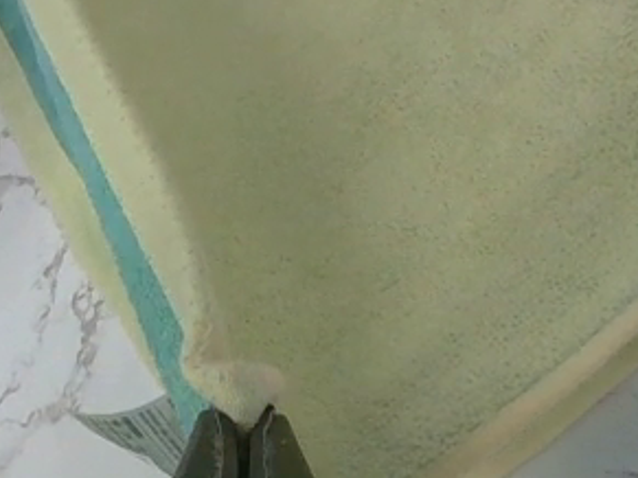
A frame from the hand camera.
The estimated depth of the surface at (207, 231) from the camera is 22 centimeters.
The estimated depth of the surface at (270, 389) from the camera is 14 centimeters.
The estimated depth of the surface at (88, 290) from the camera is 26 centimeters.
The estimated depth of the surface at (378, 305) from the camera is 20 centimeters.
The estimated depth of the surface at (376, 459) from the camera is 19 centimeters.
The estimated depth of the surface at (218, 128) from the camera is 23 centimeters.
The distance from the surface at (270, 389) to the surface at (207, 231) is 8 centimeters.
